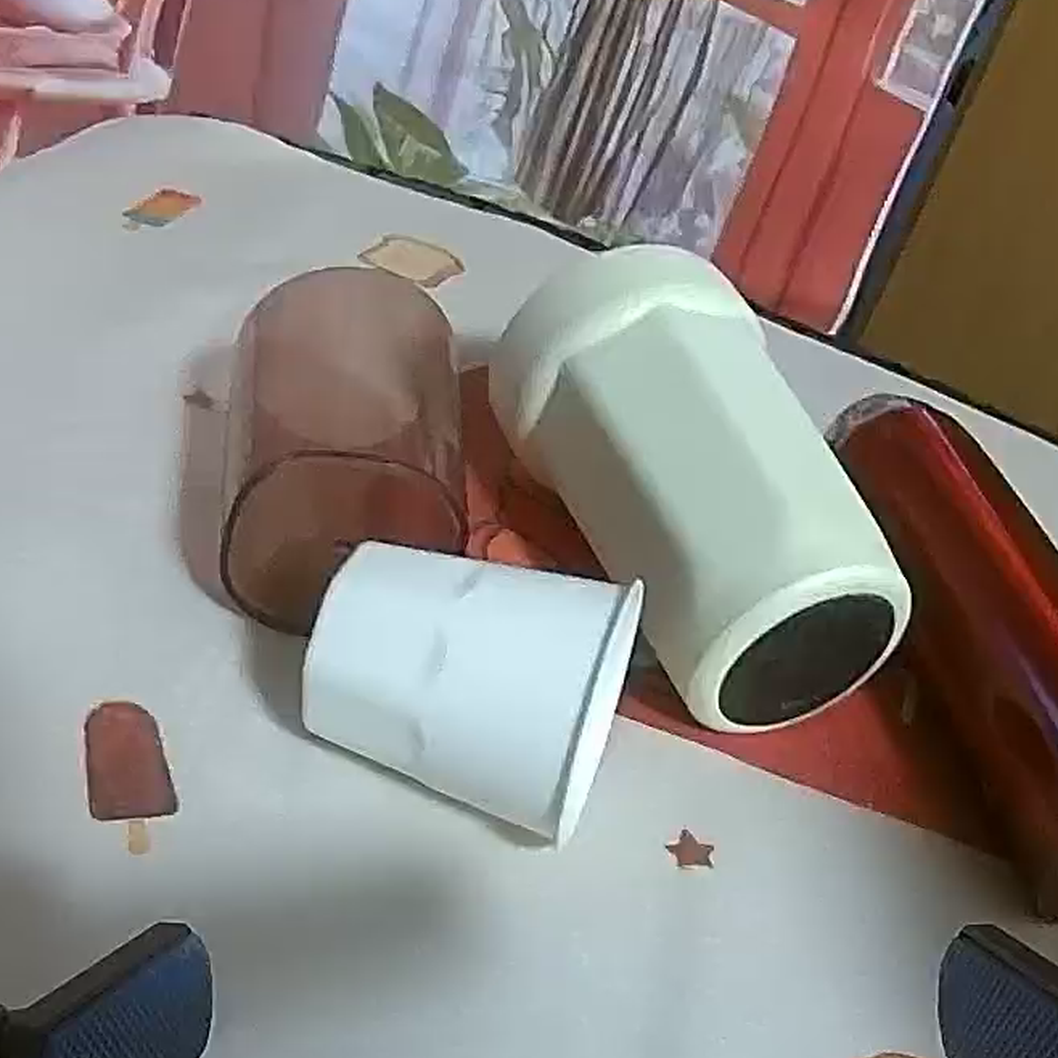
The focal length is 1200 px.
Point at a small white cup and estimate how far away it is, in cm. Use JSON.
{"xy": [479, 677], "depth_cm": 25.7}
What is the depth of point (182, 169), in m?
0.523
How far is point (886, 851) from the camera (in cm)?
32.5
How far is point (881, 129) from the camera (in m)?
0.721
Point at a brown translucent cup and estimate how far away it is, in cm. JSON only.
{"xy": [346, 365], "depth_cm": 31.0}
